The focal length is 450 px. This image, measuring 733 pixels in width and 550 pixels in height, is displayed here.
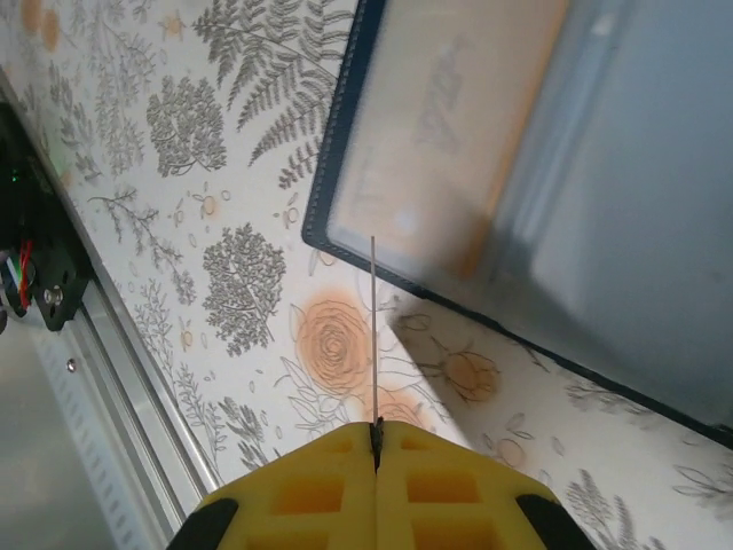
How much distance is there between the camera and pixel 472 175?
141 millimetres

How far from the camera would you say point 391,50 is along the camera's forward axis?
0.156m

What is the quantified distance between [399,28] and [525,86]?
0.170ft

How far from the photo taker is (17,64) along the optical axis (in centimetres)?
35.1

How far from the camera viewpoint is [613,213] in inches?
4.70

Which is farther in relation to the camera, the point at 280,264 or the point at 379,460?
the point at 280,264

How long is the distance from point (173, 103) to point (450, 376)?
0.198 m

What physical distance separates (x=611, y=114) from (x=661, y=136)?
0.045ft

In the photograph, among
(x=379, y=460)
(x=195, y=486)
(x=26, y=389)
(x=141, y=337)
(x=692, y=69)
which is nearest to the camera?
(x=379, y=460)

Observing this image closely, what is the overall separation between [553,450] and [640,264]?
0.195 ft

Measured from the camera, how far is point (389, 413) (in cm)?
16.4

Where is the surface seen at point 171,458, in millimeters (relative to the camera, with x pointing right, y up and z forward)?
(-112, -104, 251)

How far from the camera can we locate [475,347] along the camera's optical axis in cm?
14.4

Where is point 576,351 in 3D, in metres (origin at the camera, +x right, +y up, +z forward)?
(0.059, -0.022, 0.127)

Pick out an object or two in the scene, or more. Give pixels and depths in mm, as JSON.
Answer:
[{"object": "thin credit card", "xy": [373, 332], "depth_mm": 166}, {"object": "rail", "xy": [126, 378], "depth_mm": 278}, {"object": "card holder", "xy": [538, 172], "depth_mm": 130}]

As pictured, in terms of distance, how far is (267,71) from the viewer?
191mm

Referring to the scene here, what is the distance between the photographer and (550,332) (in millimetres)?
130

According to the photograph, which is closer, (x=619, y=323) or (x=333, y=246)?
(x=619, y=323)
